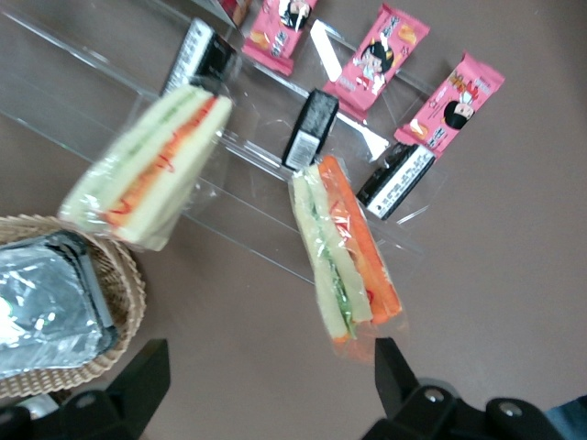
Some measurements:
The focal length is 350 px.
Q: To point the jaws dead-on at the sandwich at pixel column 345, row 253, how much should they move horizontally and vertically in the gripper's frame?
a: left 1.7 inches, up 0.7 inches
b: right 1.7 inches, up 0.7 inches
A: b
Q: Distance the end effector must still advance to draw level with the sandwich at pixel column 345, row 253?
a: 5.8 inches
b: 2.6 inches
c: 3.9 inches
d: 1.7 inches
A: c
